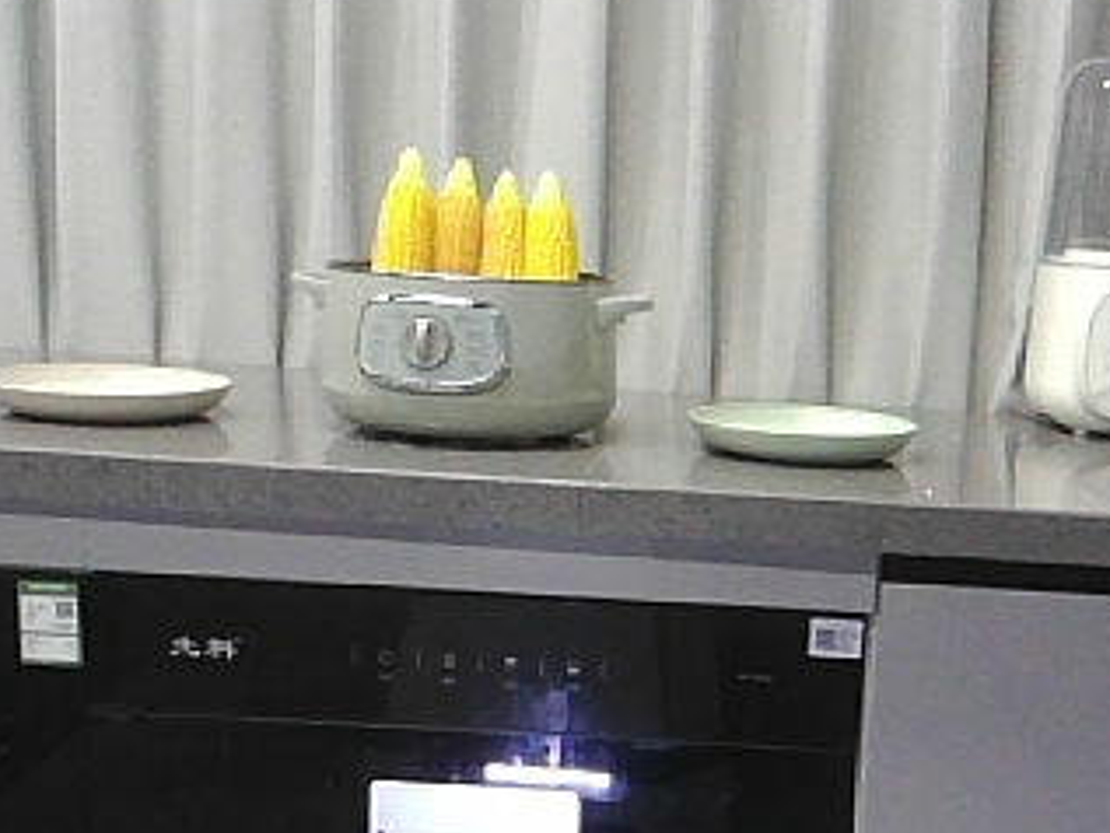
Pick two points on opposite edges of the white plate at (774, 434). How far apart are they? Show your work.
Real size ≈ 17.6 cm
Edges: (698, 434), (912, 434)
Size in pixels = 912 − 698 = 214 px
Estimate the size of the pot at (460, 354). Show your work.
Real size ≈ 23.9 cm
Edges: (316, 346), (613, 363)
Size in pixels = √((613 − 316)² + (363 − 346)²) = 297 px
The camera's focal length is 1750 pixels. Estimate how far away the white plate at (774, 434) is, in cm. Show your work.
Distance from the camera = focal length × real size ÷ size in pixels = 1750 × 17.6 ÷ 214 = 143.9 cm
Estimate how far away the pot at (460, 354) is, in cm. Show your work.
Distance from the camera = focal length × real size ÷ size in pixels = 1750 × 23.9 ÷ 297 = 140.8 cm
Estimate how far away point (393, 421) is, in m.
1.39
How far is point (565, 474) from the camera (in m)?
1.32
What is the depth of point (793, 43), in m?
1.82
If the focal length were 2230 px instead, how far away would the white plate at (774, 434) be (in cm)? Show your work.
Distance from the camera = focal length × real size ÷ size in pixels = 2230 × 17.6 ÷ 214 = 183.4 cm
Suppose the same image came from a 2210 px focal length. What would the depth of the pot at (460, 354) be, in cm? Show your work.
Distance from the camera = focal length × real size ÷ size in pixels = 2210 × 23.9 ÷ 297 = 177.8 cm
